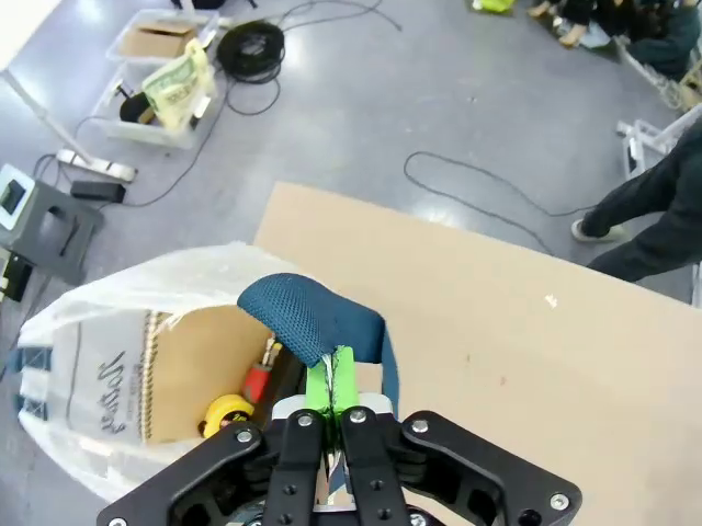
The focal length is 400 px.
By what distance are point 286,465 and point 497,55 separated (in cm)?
219.8

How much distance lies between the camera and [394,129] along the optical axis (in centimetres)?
163.5

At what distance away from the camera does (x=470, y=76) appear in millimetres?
1727

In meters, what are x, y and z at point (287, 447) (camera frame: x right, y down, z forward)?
(-0.015, 0.044, 0.090)

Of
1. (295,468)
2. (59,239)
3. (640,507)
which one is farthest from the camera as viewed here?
(59,239)

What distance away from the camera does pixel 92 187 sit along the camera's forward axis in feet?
5.025

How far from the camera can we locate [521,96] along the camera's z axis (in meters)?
1.704

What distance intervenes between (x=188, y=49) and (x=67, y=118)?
101.0 cm

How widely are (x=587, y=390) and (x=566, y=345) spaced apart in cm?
7.7

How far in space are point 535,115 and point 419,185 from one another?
0.741m

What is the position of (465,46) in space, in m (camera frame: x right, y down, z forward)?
(0.597, -1.155, 1.785)

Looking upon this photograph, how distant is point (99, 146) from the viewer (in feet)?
5.417

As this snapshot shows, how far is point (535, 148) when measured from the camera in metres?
1.624

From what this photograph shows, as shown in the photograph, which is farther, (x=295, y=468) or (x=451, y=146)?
(x=451, y=146)

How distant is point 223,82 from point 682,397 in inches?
80.67

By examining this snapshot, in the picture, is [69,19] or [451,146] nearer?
[451,146]

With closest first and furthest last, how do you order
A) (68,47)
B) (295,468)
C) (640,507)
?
(295,468) < (640,507) < (68,47)

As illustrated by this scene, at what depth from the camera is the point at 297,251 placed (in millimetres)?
532

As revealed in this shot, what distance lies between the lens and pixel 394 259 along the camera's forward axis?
53.1 centimetres

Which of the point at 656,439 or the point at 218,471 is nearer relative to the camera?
the point at 218,471

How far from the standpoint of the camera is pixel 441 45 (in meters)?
1.782

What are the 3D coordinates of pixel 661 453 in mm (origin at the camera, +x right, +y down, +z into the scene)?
(509, 302, 453)

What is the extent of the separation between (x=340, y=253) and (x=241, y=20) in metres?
1.967
